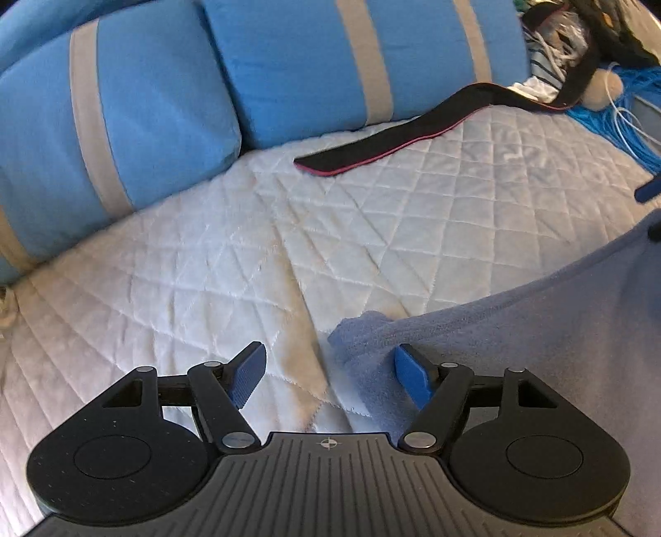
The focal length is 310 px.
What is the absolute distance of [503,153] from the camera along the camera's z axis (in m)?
0.328

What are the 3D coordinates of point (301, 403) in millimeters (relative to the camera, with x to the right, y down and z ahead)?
(-14, 69, 161)

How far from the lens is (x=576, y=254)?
204mm

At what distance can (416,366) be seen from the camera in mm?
116

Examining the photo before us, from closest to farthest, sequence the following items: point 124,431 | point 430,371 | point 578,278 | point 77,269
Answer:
point 124,431 → point 430,371 → point 578,278 → point 77,269

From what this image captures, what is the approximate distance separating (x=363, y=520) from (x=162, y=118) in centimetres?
42.6

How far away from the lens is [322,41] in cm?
33.0

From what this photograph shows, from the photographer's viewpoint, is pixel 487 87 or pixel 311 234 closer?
pixel 311 234

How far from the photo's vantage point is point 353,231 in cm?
26.9

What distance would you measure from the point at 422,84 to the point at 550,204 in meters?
0.276

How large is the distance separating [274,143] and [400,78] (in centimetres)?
21.2

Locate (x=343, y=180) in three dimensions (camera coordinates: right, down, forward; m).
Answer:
(0.018, -0.111, 0.333)

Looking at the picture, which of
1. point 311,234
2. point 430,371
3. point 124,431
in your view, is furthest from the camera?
point 311,234

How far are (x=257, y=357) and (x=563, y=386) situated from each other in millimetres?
152

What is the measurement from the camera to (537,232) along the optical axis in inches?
9.13

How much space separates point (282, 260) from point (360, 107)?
293mm

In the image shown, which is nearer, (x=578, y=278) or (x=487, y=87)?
(x=578, y=278)

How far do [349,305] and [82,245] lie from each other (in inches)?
15.73

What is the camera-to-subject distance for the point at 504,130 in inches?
13.78

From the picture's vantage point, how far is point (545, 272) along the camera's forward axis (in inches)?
7.93

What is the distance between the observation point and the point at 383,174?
33.3 centimetres

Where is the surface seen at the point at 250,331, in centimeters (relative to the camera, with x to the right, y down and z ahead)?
(-5.1, 3.5, 19.9)
